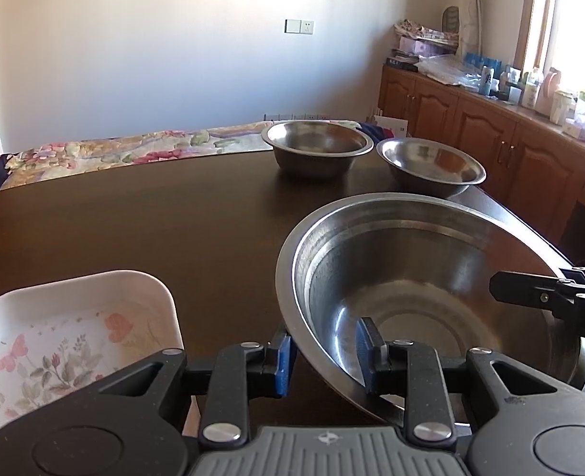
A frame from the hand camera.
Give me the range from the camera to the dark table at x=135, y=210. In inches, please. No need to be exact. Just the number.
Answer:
13
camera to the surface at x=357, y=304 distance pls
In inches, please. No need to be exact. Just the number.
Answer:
8
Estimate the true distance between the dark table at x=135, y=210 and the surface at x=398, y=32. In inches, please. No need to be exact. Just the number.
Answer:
86
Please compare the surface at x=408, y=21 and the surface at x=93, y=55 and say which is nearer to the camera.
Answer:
surface at x=93, y=55
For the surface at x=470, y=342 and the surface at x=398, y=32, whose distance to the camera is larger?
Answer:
surface at x=398, y=32
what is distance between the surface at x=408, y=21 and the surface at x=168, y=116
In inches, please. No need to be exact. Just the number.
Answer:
63
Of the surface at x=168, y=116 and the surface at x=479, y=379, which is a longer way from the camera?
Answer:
surface at x=168, y=116
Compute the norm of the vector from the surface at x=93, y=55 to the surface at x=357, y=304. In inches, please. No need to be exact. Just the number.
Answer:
83
